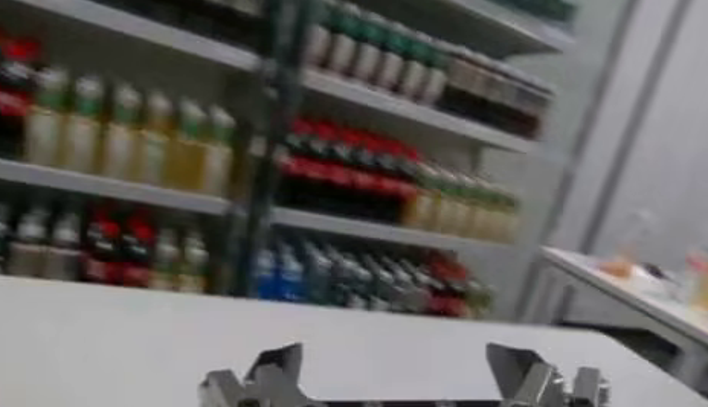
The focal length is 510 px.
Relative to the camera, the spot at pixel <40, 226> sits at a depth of 45.6 inches.
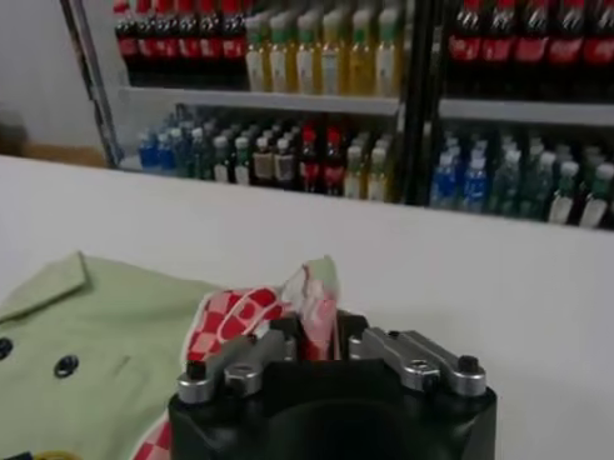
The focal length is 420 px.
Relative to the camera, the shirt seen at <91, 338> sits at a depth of 10.3 inches.
